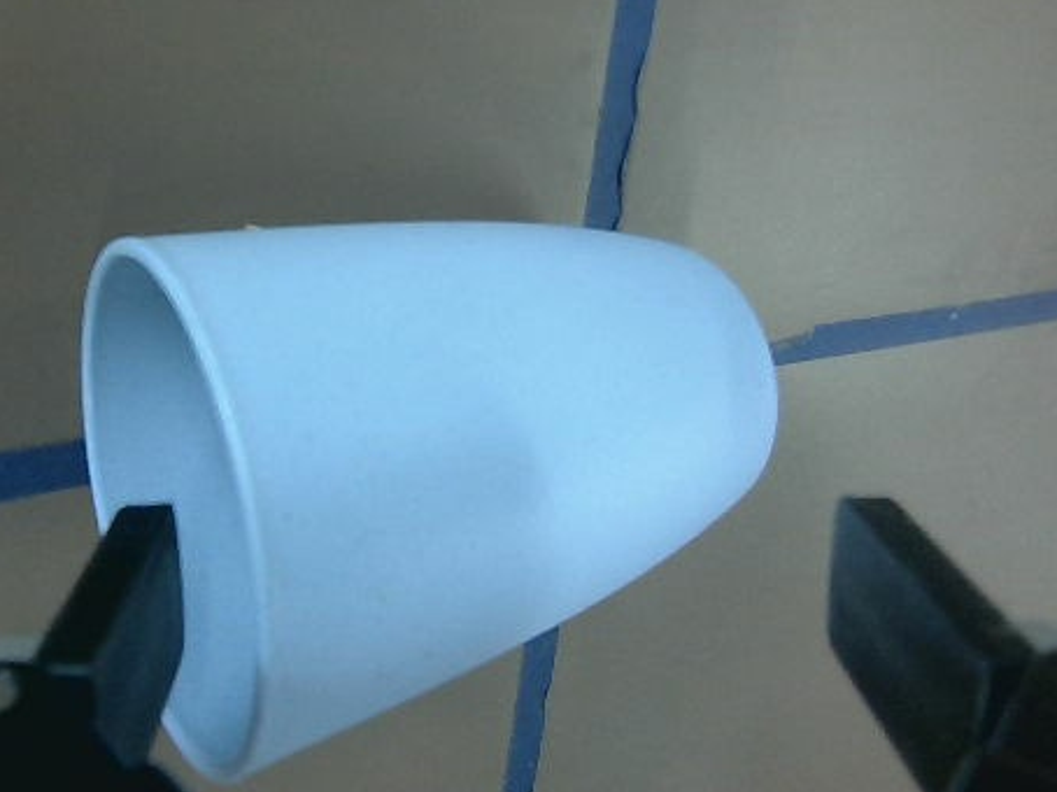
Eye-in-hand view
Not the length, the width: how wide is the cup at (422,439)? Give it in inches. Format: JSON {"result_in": 2.6}
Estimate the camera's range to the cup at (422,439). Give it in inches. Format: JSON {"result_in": 5.6}
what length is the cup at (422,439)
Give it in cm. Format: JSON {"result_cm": 11.3}
